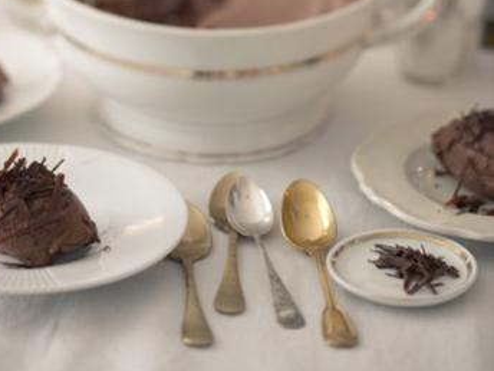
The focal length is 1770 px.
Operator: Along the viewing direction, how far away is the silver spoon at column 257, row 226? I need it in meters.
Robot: 1.127 m
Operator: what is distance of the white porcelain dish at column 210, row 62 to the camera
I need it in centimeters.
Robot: 118.6 cm
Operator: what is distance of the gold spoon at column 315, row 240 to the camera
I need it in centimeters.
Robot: 111.4 cm
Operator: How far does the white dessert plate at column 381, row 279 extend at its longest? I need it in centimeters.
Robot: 9.0 cm
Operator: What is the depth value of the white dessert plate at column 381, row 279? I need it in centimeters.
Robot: 106.8 cm
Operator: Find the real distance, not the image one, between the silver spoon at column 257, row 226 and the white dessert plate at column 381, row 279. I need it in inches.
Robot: 3.8 in
